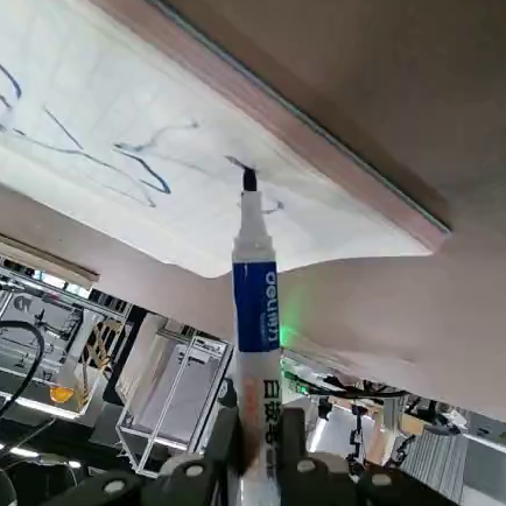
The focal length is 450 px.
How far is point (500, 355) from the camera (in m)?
0.301
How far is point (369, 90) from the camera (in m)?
0.102
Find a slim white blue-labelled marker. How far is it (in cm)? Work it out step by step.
Location: (255, 272)
Edge pixels: (236, 356), (280, 354)
Apparent size = √((280 − 236)² + (356 − 354)²) = 44 px
Real size ≈ 1.3 cm
Depth = focal length × real size / apparent size = 450 × 1.3 / 44 = 13.3 cm
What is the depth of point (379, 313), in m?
0.310
